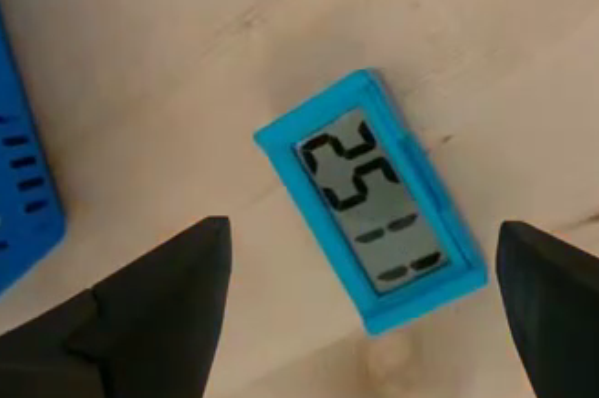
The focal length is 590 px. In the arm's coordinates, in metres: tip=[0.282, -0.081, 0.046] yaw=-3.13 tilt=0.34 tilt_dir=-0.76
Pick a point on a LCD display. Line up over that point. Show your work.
LCD display: pixel (369, 212)
Going straight down, the gripper lands at: (389, 195)
Gap right in the image ≈ -0.005 m
Gap up in the image ≈ -0.005 m
Image right, in the arm's axes = (cos(yaw), sin(yaw)) = (cos(-3.13), sin(-3.13)) = (-1.000, -0.012)
Image up, in the arm's axes = (-sin(yaw), cos(yaw)) = (0.012, -1.000)
Move = gap right × image right + gap up × image up = -0.005 × (-1.000, -0.012) + (-0.005) × (0.012, -1.000) = (0.005, 0.005) m
New position = tip + move = (0.282, -0.081) + (0.005, 0.005) = (0.287, -0.076) m
Distance to move = √(0.005² + 0.005²) = 0.007 m
Already lined up (within 0.02 m)? 0.007 < 0.02, so yes
